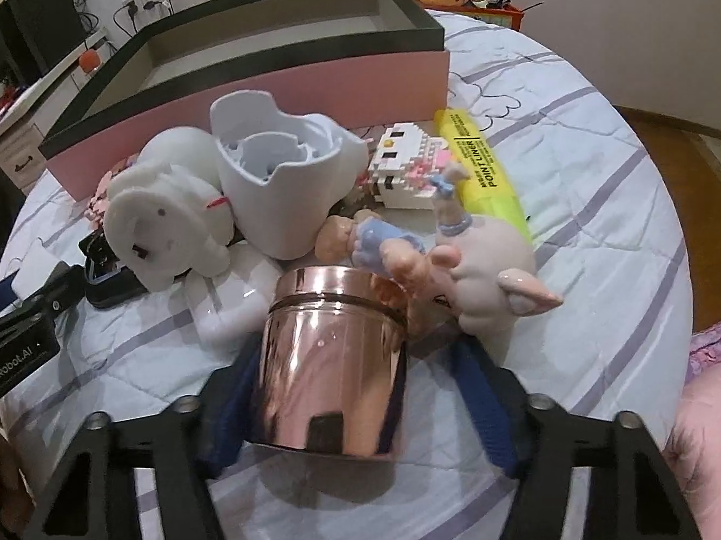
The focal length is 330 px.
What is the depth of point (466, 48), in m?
0.243
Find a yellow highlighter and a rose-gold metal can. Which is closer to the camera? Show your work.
Yellow highlighter: at (488, 194), depth ~ 13.6 cm
Rose-gold metal can: at (332, 370), depth ~ 8.3 cm
Compare the depths: 8.3 < 13.6
Closer to the camera: rose-gold metal can
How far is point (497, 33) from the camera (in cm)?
26.4
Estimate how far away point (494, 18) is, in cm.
76.7
